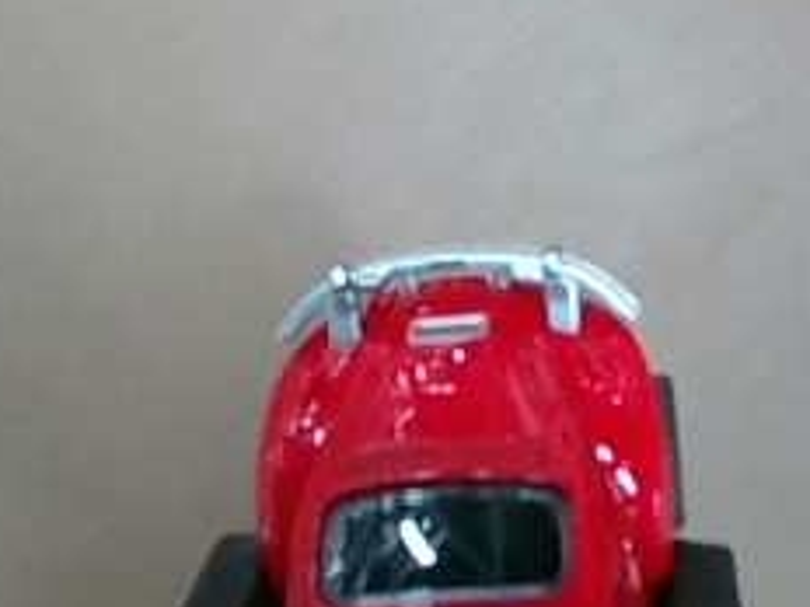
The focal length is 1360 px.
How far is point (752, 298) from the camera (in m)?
0.284
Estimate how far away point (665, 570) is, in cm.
14.3
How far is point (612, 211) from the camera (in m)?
0.282
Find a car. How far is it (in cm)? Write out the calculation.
Position in the image: (466, 441)
Endpoints: (284, 605), (654, 605)
Apparent span = 654 − 284 = 370 px
Actual span ≈ 3.7 cm
Depth = focal length × actual span / apparent span = 1360 × 3.7 / 370 = 13.6 cm
